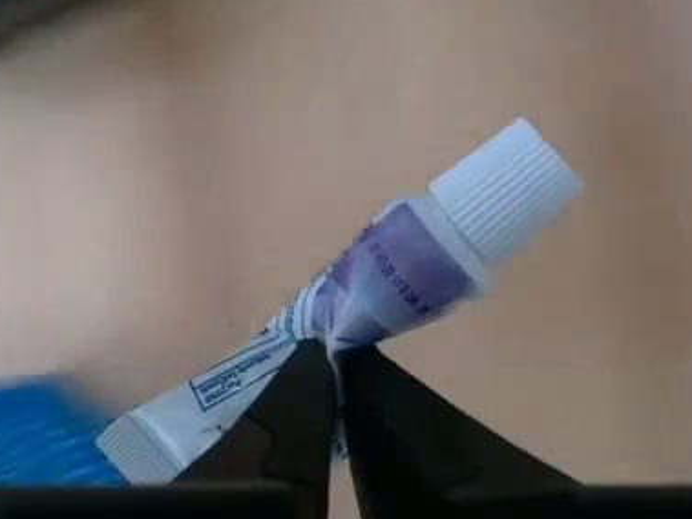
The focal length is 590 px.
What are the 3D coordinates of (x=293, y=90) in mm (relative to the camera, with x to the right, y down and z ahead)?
(-16, -51, 179)

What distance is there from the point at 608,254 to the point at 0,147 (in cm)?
22.2

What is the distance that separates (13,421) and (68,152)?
0.356ft

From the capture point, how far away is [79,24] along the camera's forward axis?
0.205 metres

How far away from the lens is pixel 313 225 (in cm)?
18.3

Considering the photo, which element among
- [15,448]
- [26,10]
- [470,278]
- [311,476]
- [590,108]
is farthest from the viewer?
[15,448]

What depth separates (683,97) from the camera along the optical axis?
0.146m

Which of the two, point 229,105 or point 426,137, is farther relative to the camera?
point 229,105

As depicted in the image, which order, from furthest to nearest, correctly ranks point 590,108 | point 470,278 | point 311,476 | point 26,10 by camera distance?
1. point 26,10
2. point 590,108
3. point 470,278
4. point 311,476

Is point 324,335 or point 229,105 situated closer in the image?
point 324,335

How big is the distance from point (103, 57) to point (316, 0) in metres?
0.083

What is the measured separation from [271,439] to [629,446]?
0.410 feet

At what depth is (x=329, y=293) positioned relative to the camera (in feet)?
0.339

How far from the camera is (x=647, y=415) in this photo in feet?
0.514

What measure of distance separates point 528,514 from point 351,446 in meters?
0.055

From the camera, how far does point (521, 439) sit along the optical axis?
0.168 m

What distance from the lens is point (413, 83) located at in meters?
0.167

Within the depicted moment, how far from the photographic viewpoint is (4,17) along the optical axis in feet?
0.597

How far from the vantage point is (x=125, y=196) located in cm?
20.8

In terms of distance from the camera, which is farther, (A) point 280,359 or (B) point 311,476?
(A) point 280,359

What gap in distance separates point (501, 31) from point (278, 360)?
0.345 ft

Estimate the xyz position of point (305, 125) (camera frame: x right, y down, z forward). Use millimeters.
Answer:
(-13, -41, 179)

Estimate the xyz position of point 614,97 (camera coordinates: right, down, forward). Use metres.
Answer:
(0.064, -0.039, 0.151)
